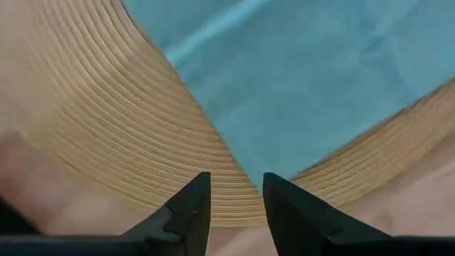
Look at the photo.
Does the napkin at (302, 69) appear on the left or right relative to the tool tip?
Right.
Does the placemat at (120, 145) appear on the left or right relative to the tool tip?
Left.
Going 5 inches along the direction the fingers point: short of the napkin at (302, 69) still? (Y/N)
N.
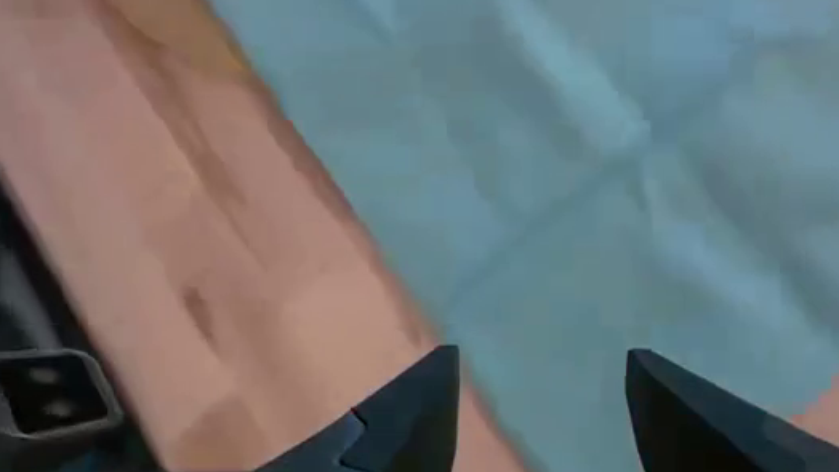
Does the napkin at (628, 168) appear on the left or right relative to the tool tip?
Right.
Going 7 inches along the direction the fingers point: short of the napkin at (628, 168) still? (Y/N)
N.
